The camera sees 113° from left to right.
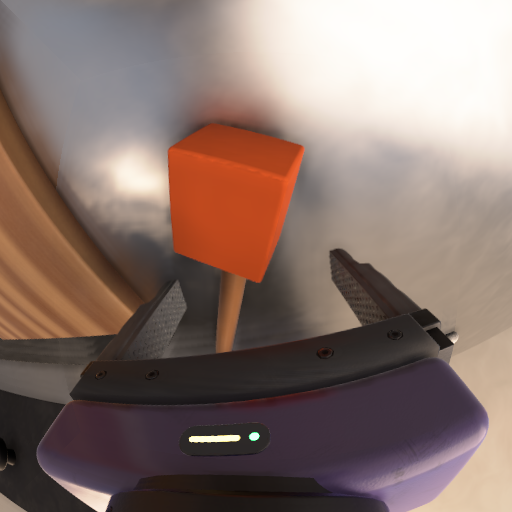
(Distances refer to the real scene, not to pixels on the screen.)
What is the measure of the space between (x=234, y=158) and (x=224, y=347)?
0.745ft

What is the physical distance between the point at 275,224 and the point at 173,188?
0.046 metres

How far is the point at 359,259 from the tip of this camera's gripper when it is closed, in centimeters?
9.6

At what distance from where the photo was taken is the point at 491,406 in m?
1.150

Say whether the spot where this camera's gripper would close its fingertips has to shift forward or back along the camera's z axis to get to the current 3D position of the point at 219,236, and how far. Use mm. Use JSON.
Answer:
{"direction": "back", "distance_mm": 69}

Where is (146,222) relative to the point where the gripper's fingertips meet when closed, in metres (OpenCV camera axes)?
(-0.073, -0.040, -0.022)

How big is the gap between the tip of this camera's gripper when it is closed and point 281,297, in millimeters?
67

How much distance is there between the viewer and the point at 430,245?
0.687ft

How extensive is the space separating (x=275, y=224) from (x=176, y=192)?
0.045 metres

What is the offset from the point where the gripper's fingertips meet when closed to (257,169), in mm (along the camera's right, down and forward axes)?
(1, -48, -96)

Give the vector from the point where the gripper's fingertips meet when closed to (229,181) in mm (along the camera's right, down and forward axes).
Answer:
(-9, -46, -90)

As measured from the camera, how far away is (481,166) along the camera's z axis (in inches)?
5.69

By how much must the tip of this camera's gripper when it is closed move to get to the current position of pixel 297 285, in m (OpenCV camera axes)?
(0.038, 0.009, 0.046)

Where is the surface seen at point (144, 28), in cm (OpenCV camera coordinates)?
(-5.1, -10.4, 7.8)

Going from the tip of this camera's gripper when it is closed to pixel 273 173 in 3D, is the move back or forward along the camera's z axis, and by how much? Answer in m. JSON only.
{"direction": "back", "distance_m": 0.097}

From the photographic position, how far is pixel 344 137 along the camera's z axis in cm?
13.1

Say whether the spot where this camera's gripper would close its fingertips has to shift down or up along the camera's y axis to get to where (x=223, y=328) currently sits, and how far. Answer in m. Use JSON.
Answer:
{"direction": "down", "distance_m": 0.052}

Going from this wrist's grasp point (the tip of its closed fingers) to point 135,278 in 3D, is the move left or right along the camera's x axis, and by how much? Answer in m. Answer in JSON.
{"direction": "left", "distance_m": 0.101}

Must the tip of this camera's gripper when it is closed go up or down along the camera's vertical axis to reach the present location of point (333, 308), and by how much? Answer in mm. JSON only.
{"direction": "down", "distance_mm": 40}

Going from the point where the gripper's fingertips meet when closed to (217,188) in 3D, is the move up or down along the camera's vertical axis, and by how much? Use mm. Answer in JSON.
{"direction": "up", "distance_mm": 44}
